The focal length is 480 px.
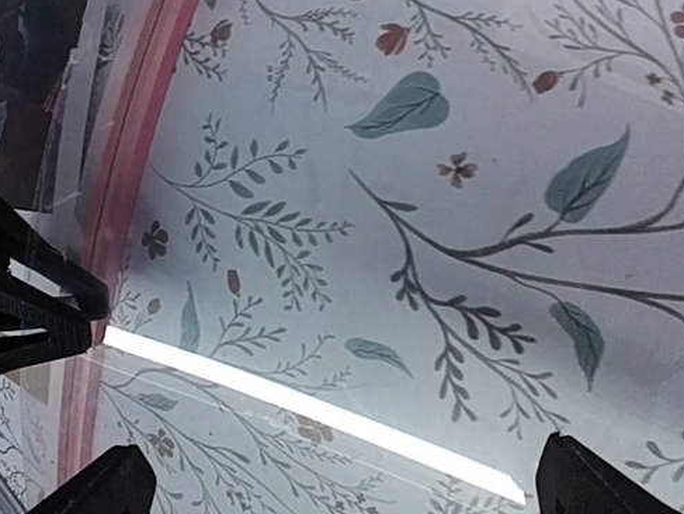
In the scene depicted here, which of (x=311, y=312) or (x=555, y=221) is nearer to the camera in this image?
(x=555, y=221)

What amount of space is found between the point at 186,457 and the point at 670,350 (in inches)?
7.68

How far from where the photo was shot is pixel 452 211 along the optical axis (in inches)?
5.53

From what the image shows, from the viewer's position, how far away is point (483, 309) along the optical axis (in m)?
0.14

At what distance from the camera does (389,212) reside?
150 millimetres

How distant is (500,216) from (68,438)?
24.8cm

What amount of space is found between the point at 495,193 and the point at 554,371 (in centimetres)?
5.5

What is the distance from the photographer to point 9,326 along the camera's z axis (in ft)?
0.58

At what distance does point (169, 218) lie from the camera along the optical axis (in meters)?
0.19

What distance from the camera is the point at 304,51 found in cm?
16.1

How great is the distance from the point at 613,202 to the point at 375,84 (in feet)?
0.27

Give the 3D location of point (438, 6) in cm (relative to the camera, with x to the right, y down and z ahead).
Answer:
(3.2, -8.0, 13.8)

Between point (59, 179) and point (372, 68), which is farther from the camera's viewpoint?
point (59, 179)

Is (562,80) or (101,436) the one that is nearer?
(562,80)

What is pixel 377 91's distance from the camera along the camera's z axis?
0.490 feet

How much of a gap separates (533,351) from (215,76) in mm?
156

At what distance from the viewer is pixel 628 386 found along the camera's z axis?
0.12 meters

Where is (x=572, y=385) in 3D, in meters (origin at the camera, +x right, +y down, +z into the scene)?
(0.067, 0.038, 0.126)

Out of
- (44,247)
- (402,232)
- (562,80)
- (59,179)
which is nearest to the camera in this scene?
(562,80)

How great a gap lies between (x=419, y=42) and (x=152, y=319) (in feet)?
0.52

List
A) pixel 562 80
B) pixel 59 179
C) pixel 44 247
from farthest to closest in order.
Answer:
pixel 59 179
pixel 44 247
pixel 562 80

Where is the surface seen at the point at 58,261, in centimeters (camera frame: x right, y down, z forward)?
(-11.4, 0.3, 17.0)

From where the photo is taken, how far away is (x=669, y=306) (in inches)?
4.41
